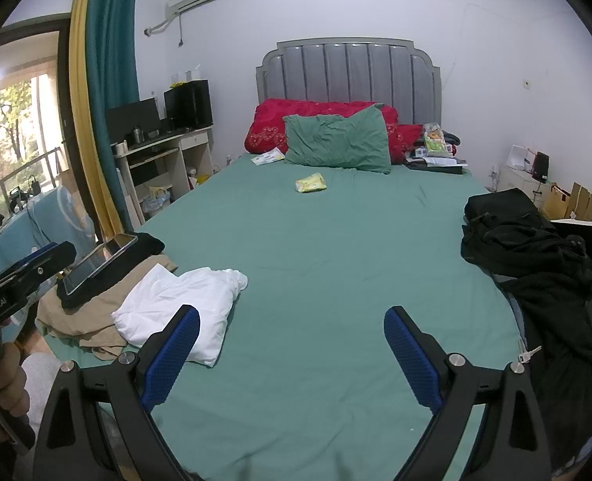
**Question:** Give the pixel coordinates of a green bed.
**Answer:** column 325, row 257

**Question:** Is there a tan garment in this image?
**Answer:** Yes.

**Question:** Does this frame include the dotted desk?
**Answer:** No.

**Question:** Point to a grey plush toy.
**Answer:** Not in the image.

